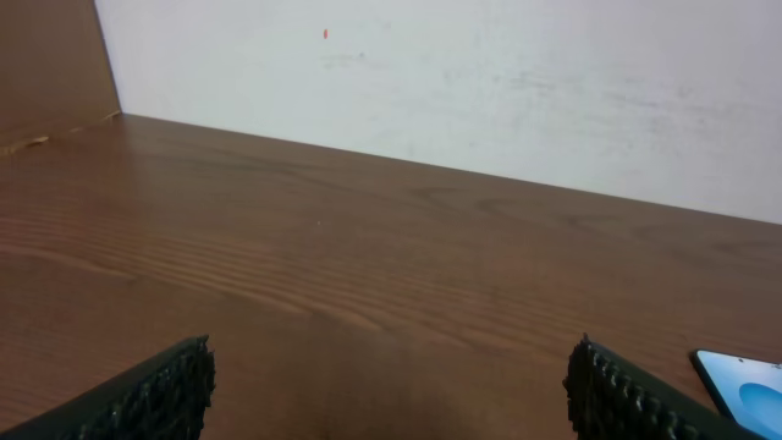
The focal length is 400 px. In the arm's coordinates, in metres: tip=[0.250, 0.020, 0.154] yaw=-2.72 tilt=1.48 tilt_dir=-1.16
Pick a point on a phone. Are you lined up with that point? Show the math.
Phone: pixel (742, 380)
Going straight down, the gripper lands: below the image
Error right in the image ≈ 0.292 m
Error up in the image ≈ 0.136 m
Image right, in the arm's axes = (cos(yaw), sin(yaw)) = (cos(-2.72), sin(-2.72)) = (-0.912, -0.409)
Image up, in the arm's axes = (-sin(yaw), cos(yaw)) = (0.409, -0.912)
Move = error right × image right + error up × image up = 0.292 × (-0.912, -0.409) + 0.136 × (0.409, -0.912) = (-0.211, -0.243) m
Target = tip + move = (0.250, 0.020) + (-0.211, -0.243) = (0.039, -0.223) m
Length of the move = √((-0.211)² + (-0.243)²) = 0.322 m
Lined up (within 0.02 m)? 0.322 ≥ 0.02, so no
